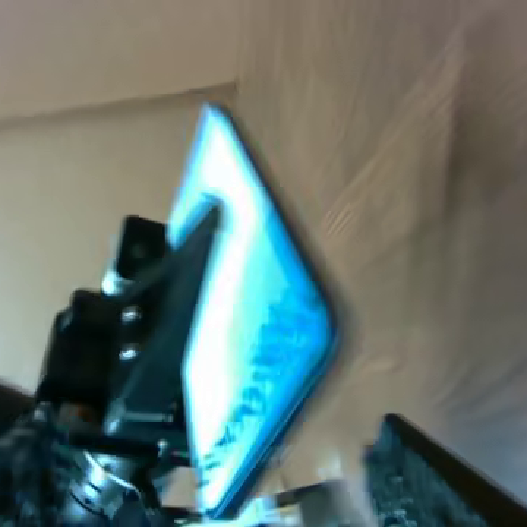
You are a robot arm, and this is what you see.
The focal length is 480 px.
Question: How far must I translate sideways so my jaws align with the phone at [264, 343], in centimeters? No need to be exact. Answer in JSON. Use signs: + is right.
Answer: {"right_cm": 1}

Question: Determine if the end effector, advanced 1.3 cm along its pointing direction, would still be short of the phone at [264, 343]. Answer in JSON.
Answer: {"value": true}

